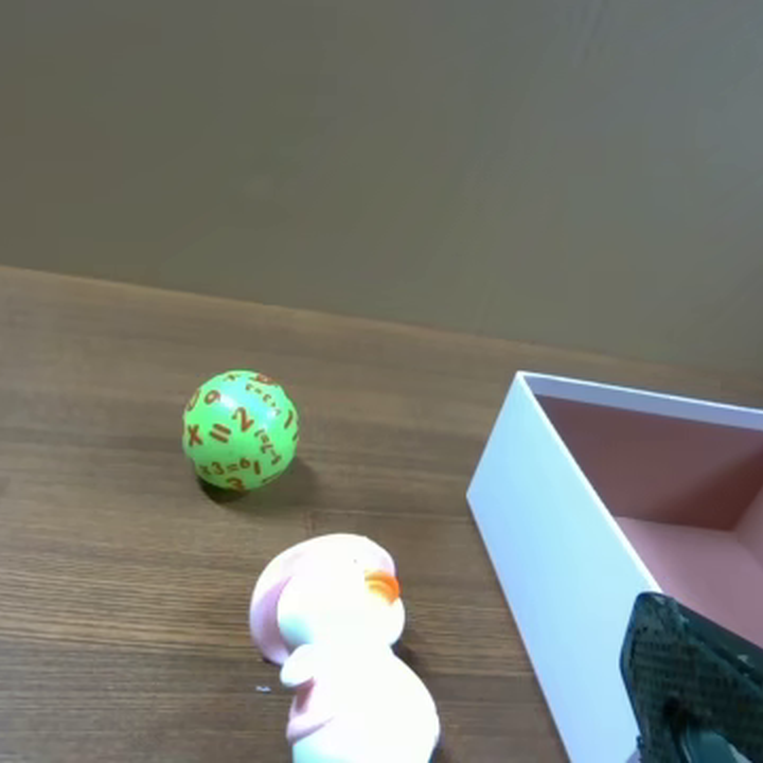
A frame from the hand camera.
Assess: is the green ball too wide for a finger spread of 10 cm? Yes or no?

No

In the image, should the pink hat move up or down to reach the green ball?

Up

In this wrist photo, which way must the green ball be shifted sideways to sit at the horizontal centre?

Right

